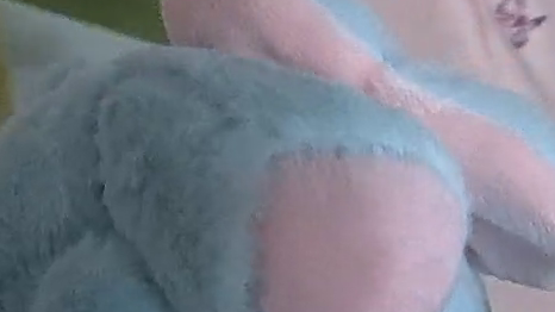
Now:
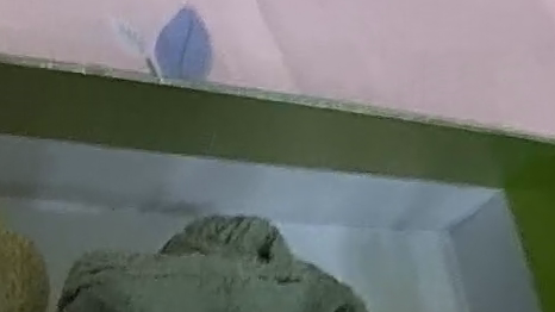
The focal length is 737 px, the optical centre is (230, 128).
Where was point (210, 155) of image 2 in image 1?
[110, 27]
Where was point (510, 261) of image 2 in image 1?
hidden
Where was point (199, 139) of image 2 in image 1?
[104, 11]
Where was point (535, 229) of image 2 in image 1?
hidden
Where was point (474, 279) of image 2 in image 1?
hidden
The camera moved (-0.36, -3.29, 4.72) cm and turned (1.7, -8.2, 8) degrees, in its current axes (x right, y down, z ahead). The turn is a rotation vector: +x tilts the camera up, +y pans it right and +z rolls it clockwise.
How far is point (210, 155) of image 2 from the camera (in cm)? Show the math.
Same point in image 1: (110, 27)
Lens distortion: small
Corrected for the turn = (110, 27) rotated by (-1.7, 8.2, -8) degrees = (205, 60)
Disparity in y = 60 - 155 = -95 px
Pixels from centre = 60 - 128 = -68 px
Depth = (focal length * move down - pixels from centre * move ahead) / disparity = (737 * (-3.29) - (-68) * 4.72) / (-95) = (-2424.73 - (-320.96)) / (-95) = -2103.77 / (-95) = 22.1 cm
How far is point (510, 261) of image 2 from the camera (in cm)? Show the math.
Same point in image 1: hidden, so can't triangulate
Estimated depth ~ 25.5 cm
